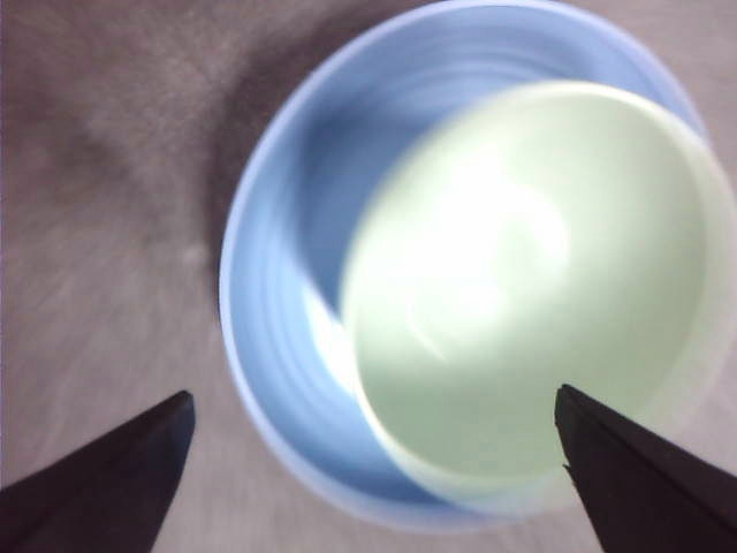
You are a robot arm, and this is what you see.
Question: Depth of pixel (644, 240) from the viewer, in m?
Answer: Approximately 0.195 meters.

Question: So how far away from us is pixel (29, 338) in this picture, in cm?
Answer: I'd estimate 19.1 centimeters.

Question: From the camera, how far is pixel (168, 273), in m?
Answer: It's roughly 0.198 meters from the lens.

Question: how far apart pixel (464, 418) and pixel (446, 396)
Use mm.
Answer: Roughly 10 millimeters.

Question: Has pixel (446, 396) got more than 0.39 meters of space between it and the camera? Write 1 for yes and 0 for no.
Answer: 0

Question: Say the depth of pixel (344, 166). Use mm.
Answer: Roughly 201 millimeters.

